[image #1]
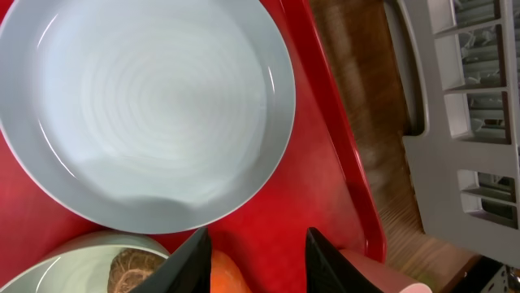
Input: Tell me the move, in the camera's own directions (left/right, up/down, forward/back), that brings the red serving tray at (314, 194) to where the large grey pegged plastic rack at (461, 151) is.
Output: 14.1 cm right / 4.2 cm up / 1.1 cm back.
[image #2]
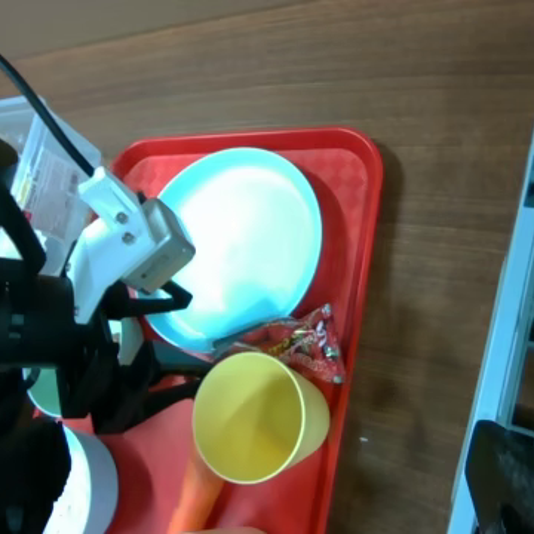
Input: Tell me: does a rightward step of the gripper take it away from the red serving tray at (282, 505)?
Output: No.
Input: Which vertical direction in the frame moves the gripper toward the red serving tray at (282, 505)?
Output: Down.
